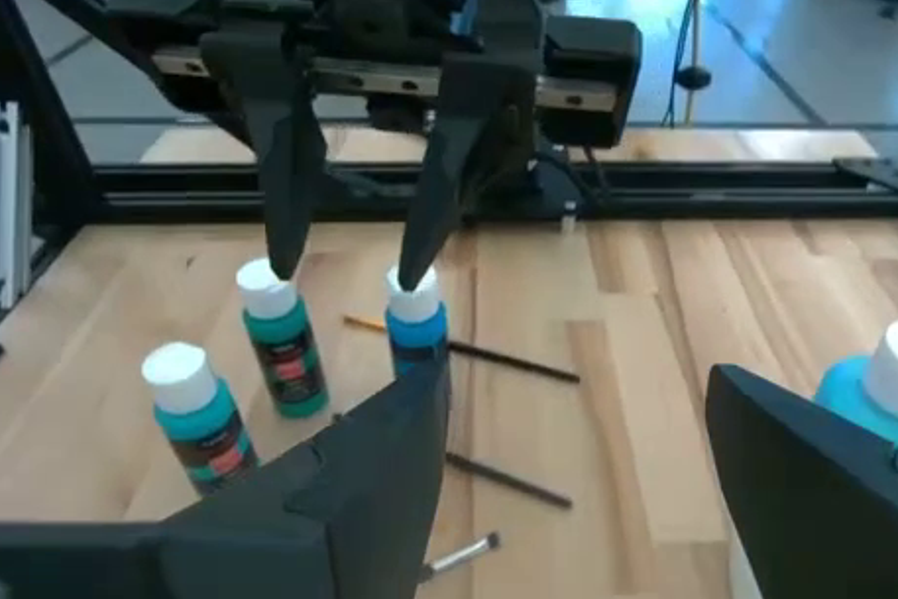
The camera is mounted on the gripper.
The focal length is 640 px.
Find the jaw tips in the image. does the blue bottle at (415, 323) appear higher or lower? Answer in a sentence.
In the image, the blue bottle at (415, 323) appears higher than the jaw tips.
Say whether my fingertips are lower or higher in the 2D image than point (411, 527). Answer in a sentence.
The fingertips are higher in the 2D image.
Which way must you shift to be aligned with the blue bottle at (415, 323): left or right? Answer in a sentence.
In this image, the blue bottle at (415, 323) sits on the gripper's left.
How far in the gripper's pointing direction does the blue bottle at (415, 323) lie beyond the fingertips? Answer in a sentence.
For the fingertips to be even with the blue bottle at (415, 323), the arm must advance 22.0 centimetres.
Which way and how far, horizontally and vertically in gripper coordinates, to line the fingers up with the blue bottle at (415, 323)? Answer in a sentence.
The alignment correction needed for the blue bottle at (415, 323) in the tool frame is 7.0 centimetres to the left and 7.0 centimetres down.
